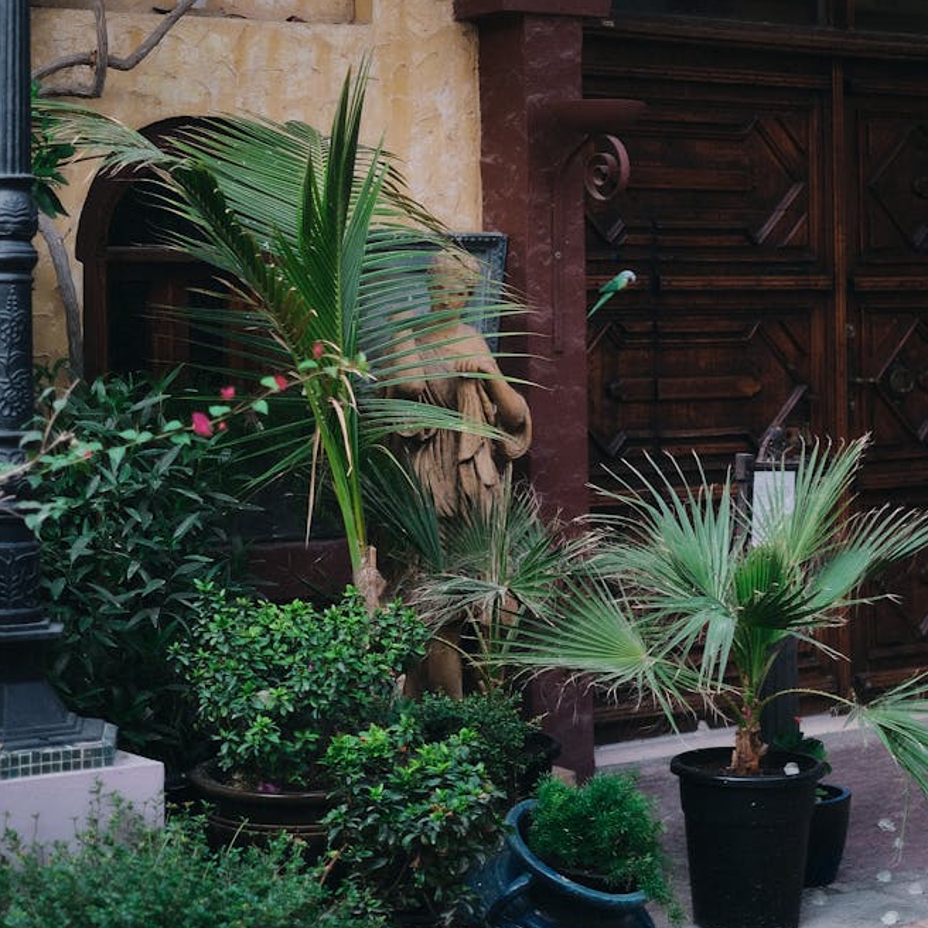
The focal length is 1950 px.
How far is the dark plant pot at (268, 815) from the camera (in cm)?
484.4
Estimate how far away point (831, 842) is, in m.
5.980
